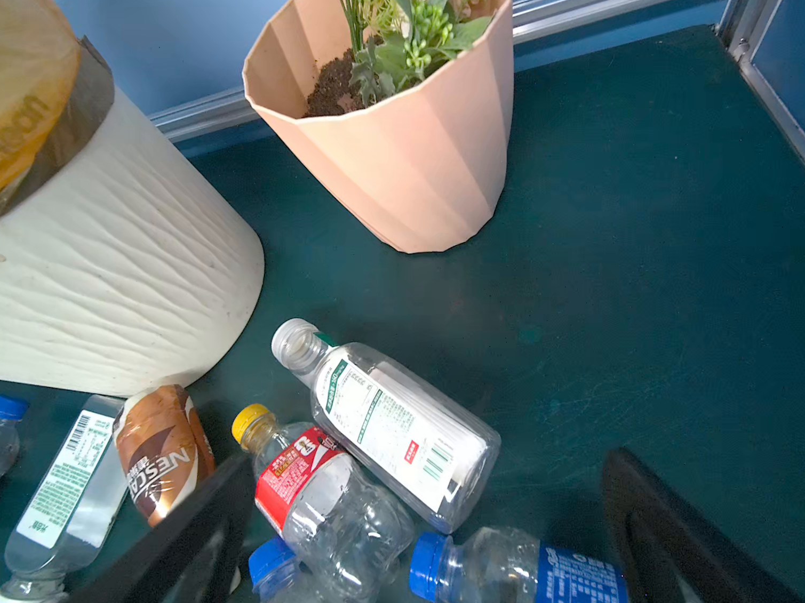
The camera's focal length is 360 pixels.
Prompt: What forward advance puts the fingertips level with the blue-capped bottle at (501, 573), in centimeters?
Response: Only counting the approach direction, the blue-capped bottle at (501, 573) is forward of the fingertip plane by 4cm.

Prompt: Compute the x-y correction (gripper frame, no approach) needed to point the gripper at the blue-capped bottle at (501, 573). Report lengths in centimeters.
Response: The in-plane displacement from the gripper axis to the blue-capped bottle at (501, 573) amounts to 5cm to the right and 14cm down.

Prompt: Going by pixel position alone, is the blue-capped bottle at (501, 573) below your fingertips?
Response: Yes.

